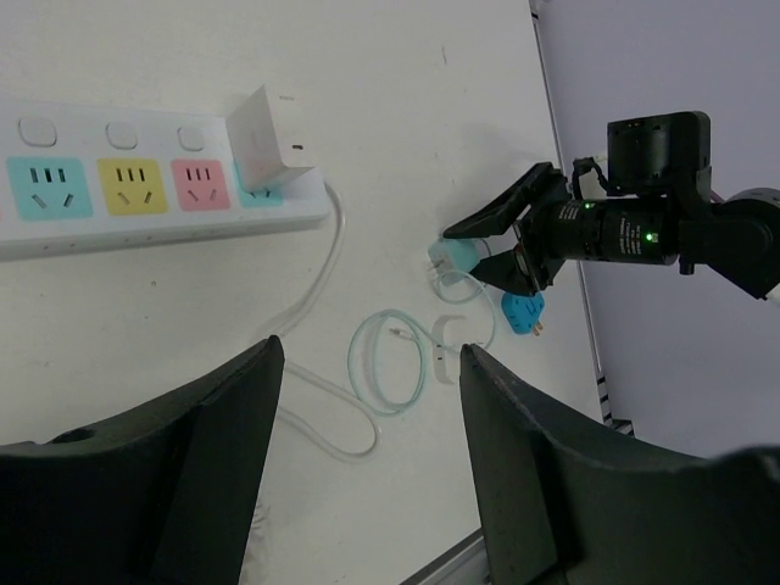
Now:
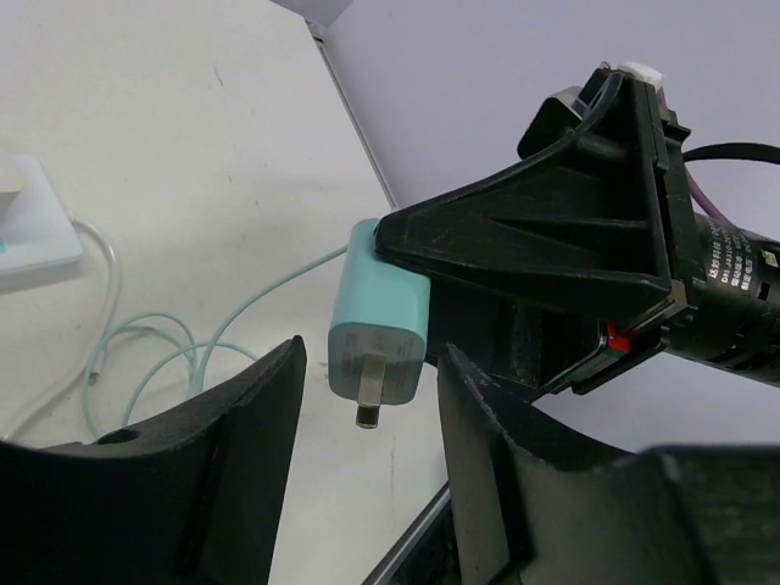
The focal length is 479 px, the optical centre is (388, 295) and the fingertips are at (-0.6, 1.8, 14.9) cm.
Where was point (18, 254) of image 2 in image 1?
[290, 207]
